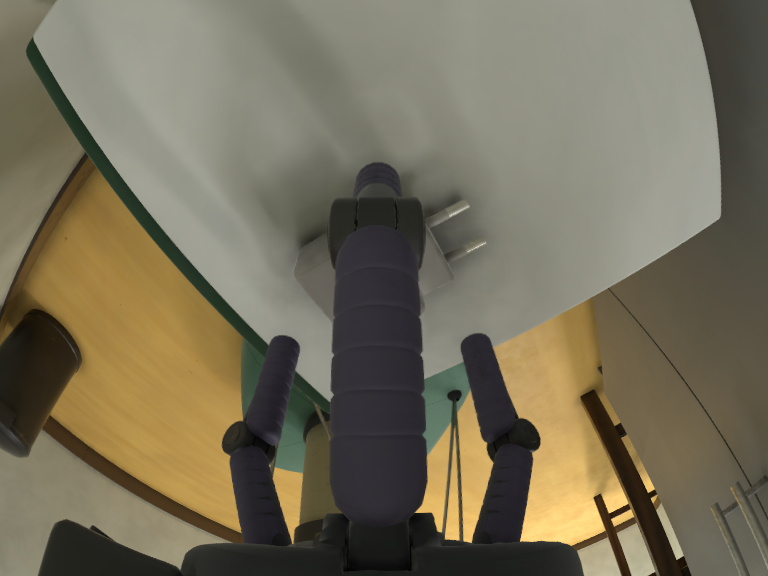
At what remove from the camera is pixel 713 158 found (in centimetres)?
13.5

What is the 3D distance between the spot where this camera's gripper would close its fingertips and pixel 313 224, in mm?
51

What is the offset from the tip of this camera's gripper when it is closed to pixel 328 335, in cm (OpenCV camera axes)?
(-2.8, 1.7, 5.5)

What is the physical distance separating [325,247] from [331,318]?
0.106 feet

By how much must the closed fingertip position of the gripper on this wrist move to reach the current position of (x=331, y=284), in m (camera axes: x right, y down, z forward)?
(-0.019, -0.010, 0.009)

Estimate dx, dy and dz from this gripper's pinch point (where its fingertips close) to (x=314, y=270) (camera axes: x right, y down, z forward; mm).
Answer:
(-26, -15, 5)

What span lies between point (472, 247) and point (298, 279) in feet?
0.242

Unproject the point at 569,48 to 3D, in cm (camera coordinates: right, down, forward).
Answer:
(7.8, -10.1, 11.1)

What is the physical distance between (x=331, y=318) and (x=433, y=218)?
60 mm

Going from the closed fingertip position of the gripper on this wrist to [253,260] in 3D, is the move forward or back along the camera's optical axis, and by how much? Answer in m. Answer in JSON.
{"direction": "forward", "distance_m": 0.027}

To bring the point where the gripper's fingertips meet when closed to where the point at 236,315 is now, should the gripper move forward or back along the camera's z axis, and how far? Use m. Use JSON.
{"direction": "forward", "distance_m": 0.059}

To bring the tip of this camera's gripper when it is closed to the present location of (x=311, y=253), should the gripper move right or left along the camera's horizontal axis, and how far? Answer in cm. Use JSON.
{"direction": "left", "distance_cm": 2.8}

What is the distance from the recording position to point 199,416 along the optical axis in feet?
3.065

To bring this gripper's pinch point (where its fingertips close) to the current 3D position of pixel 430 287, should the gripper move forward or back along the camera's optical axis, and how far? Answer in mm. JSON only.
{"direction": "forward", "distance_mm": 19}

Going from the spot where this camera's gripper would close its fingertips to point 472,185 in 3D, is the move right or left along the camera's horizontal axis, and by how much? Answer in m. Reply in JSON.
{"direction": "right", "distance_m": 0.040}

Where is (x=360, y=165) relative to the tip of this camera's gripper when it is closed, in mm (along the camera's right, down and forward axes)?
(-8, -59, 6)

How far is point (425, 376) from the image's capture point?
210 millimetres

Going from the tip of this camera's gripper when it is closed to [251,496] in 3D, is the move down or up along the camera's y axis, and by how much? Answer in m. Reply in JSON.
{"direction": "down", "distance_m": 0.053}

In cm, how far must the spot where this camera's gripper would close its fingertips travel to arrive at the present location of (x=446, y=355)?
8.4

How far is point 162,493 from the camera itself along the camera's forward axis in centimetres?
131.4
